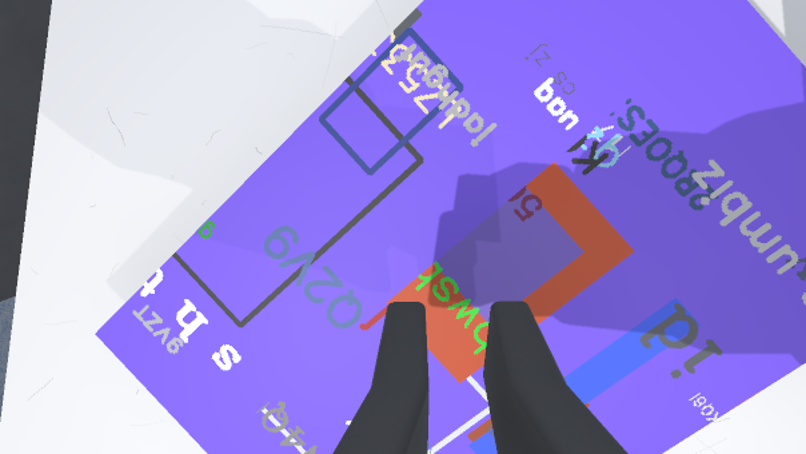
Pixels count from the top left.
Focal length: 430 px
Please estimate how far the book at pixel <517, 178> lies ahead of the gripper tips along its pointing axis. Roughly 3 cm.
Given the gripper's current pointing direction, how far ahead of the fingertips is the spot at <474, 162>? Roughly 3 cm.
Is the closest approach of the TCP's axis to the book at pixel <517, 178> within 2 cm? No.
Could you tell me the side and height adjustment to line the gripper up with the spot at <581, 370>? 4 cm right, 2 cm down.
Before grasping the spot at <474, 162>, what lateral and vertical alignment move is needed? 1 cm right, 3 cm up.
